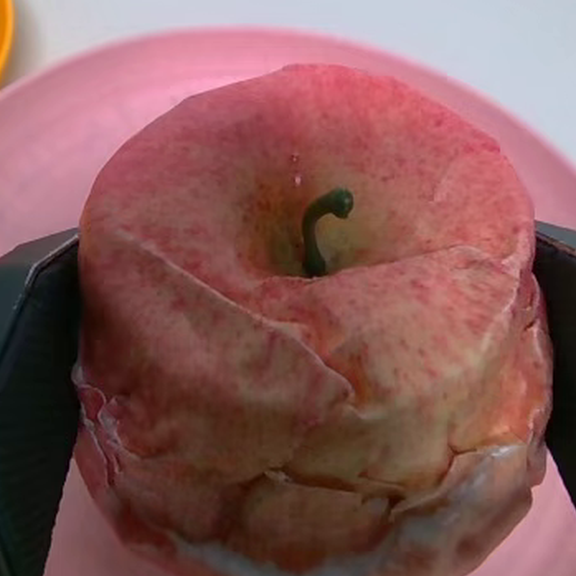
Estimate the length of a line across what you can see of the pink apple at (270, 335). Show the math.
Real size ≈ 5.6 cm
Opposite edges: (81, 335), (547, 335)
Apparent size = 547 − 81 = 466 px
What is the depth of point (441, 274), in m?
0.074
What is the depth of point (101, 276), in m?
0.077
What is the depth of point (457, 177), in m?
0.084
